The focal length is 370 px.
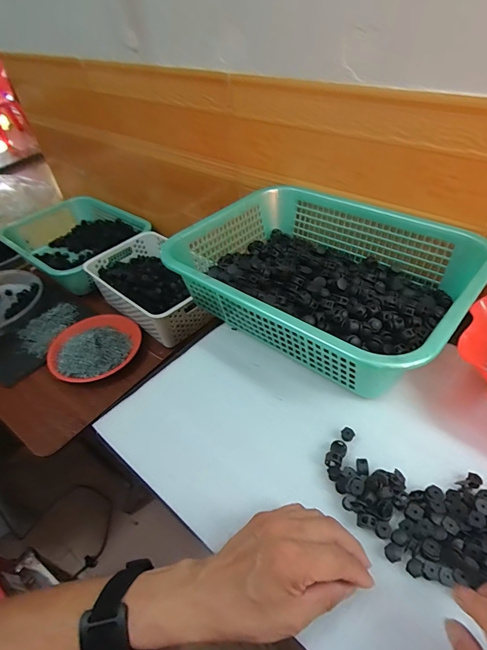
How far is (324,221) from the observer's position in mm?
662

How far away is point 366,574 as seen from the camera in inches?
10.97

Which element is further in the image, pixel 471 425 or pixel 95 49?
pixel 95 49

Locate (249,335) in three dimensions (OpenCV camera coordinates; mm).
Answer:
(8, 15, 531)

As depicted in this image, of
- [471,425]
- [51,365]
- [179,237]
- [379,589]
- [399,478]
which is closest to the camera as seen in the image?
[379,589]

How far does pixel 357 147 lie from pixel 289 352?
0.334 m

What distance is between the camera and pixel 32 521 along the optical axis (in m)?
1.093

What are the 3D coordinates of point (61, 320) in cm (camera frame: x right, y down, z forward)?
(-45.3, -1.2, 94.0)

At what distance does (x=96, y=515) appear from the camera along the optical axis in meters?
1.129

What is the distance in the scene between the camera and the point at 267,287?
516 mm

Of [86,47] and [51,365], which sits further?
[86,47]

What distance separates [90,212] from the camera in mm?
1242

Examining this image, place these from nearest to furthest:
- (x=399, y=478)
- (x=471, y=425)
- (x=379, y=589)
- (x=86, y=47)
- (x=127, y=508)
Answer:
(x=379, y=589)
(x=399, y=478)
(x=471, y=425)
(x=86, y=47)
(x=127, y=508)

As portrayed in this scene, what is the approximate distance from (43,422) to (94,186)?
2.372 ft

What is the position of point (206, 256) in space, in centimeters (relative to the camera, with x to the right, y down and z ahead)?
(-6.0, -11.0, 60.8)

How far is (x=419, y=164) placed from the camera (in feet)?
1.676

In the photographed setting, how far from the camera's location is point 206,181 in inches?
48.61

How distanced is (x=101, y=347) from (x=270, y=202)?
0.463m

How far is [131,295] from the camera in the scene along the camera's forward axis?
0.840m

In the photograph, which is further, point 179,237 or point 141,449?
point 179,237

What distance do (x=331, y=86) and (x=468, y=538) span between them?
1.879 ft

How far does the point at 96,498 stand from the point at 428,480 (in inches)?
43.68

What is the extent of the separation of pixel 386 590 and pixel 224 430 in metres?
0.217
